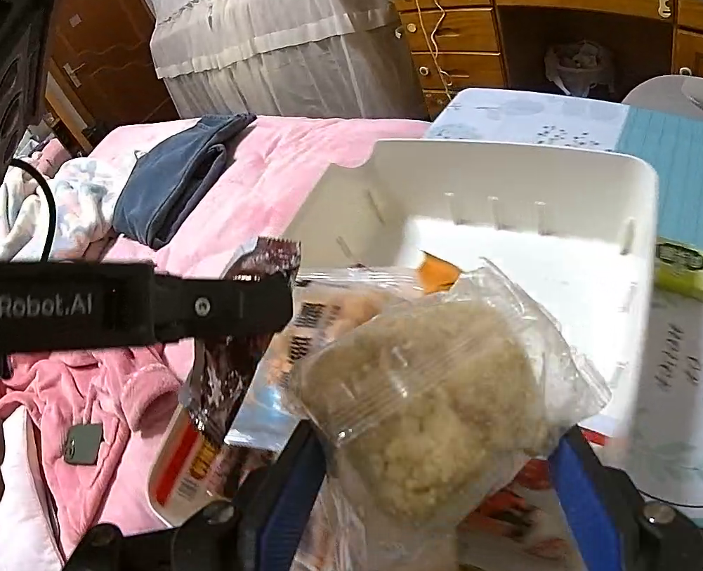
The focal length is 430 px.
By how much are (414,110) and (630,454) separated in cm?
144.5

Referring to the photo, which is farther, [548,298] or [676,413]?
[548,298]

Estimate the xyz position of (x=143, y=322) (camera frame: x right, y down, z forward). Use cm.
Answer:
(-4.6, 0.7, 8.7)

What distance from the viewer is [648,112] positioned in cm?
36.3

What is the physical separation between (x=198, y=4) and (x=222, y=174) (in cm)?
129.0

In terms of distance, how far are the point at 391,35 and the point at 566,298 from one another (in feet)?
4.31

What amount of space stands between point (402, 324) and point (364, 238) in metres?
0.27

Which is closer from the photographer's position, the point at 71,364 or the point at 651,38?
the point at 71,364

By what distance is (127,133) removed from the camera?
1.49 meters

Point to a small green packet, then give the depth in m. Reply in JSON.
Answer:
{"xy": [684, 263], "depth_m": 0.238}

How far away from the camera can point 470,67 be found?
1.17 metres

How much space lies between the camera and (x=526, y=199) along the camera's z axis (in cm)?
30.3

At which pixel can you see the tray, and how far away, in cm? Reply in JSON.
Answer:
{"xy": [506, 168], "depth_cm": 29.0}

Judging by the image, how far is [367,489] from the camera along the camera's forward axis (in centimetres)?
10.0

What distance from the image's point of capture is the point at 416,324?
112mm

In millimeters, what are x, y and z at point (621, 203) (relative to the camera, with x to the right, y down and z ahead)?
(184, -61, 254)

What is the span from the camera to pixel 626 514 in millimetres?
62

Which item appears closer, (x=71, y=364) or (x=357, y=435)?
(x=357, y=435)

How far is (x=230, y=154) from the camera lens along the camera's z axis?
924 millimetres
